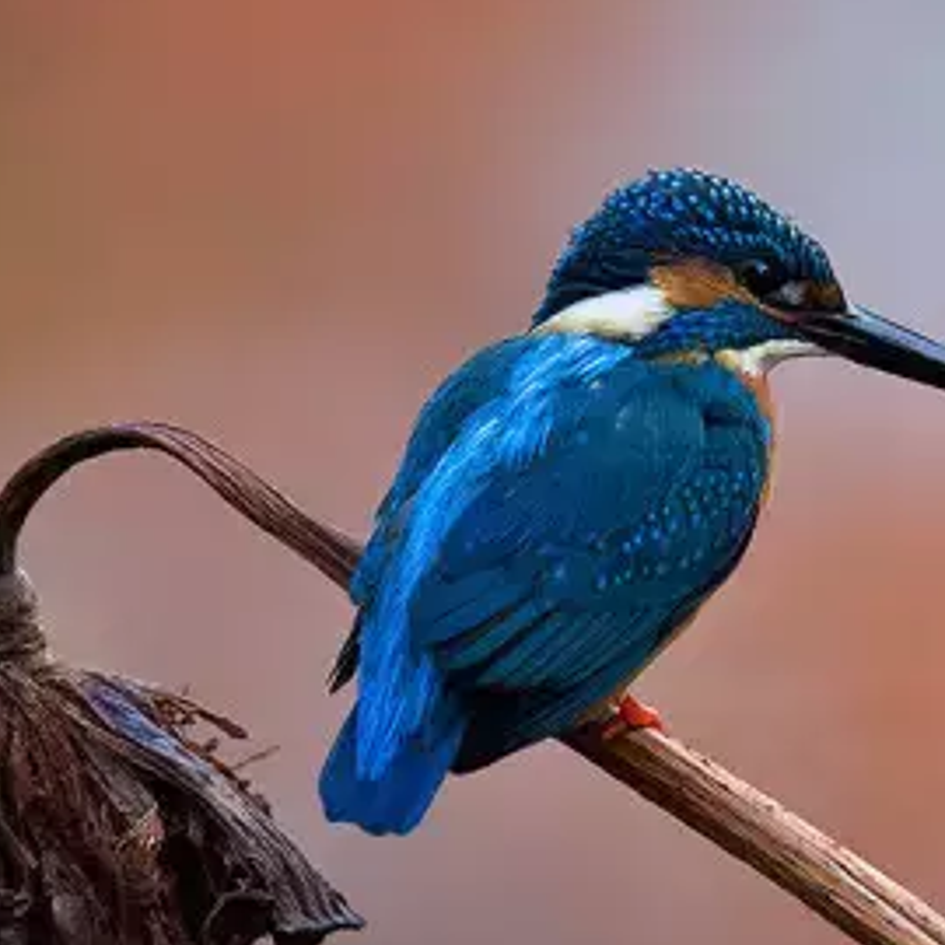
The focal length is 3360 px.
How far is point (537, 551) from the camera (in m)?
0.474
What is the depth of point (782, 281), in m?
0.505
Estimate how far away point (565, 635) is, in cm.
46.9
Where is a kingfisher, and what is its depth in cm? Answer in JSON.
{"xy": [593, 488], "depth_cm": 48.1}
